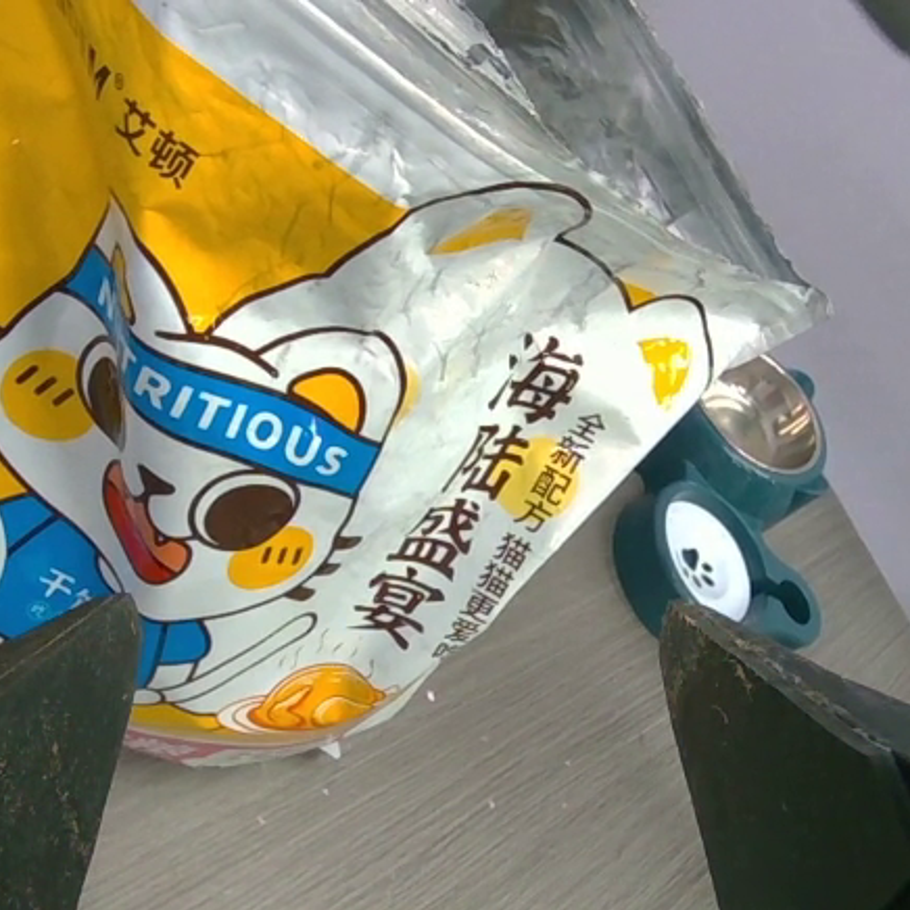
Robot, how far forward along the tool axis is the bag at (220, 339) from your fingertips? 0.062 m.
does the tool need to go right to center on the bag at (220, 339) No.
